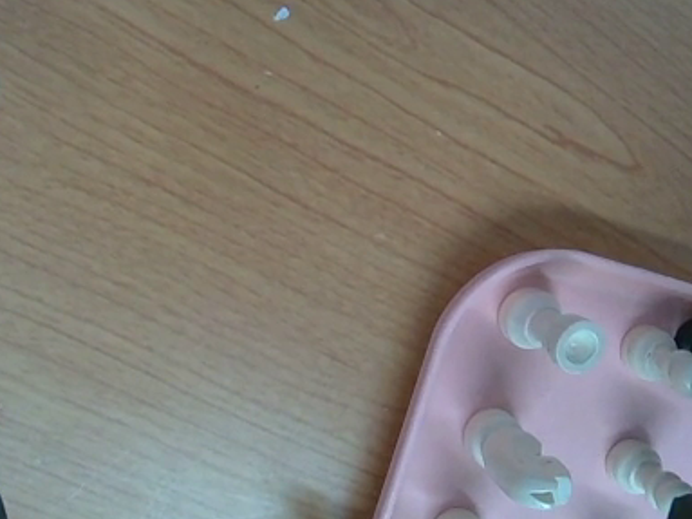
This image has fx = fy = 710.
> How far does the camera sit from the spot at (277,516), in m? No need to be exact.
0.20 m.
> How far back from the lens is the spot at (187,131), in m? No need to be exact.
0.18 m.
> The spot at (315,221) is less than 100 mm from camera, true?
No.
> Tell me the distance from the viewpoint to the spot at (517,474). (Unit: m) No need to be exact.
0.18 m.
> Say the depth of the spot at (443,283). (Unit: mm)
199 mm.
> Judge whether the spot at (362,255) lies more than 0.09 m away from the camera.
Yes.
